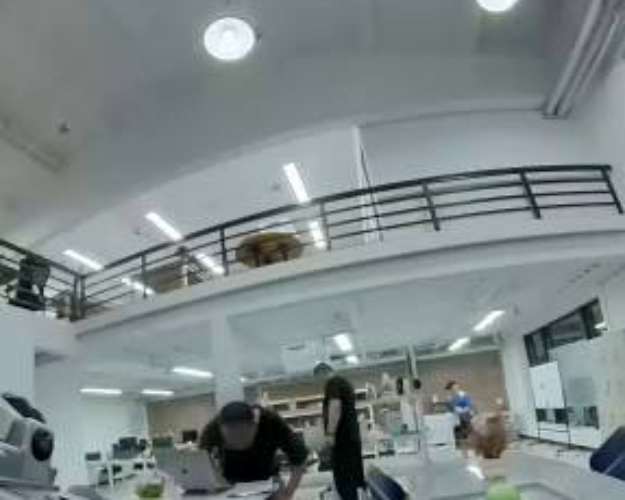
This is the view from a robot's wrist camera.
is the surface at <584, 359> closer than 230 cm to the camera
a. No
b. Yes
a
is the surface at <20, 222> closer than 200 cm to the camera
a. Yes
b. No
b
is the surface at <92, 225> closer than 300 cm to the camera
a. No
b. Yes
a
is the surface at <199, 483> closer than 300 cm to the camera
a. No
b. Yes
b
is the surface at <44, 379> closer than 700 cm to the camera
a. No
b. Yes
b
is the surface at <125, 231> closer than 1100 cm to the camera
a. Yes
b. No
a
